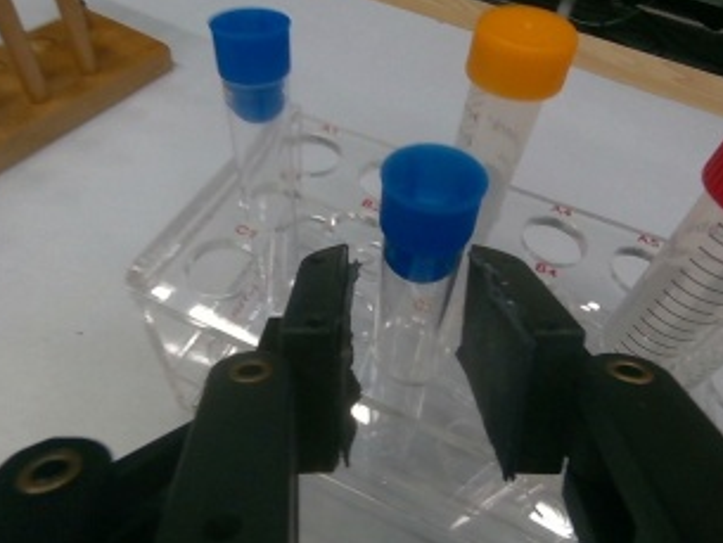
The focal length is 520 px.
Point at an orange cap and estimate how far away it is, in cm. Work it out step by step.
Position in the image: (522, 46)
Opposite edges: (475, 37), (567, 67)
Size in pixels = √((567 − 475)² + (67 − 37)²) = 97 px
Real size ≈ 1.9 cm
Distance from the camera = focal length × real size ÷ size in pixels = 520 × 1.9 ÷ 97 = 10.2 cm
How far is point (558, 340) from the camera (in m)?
0.07
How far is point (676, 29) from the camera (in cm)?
175.1
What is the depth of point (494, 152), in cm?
11.9
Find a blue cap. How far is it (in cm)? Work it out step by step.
Position in the image: (432, 174)
Opposite edges: (433, 145), (433, 280)
Size in pixels = 280 − 145 = 135 px
Real size ≈ 1.8 cm
Distance from the camera = focal length × real size ÷ size in pixels = 520 × 1.8 ÷ 135 = 6.9 cm
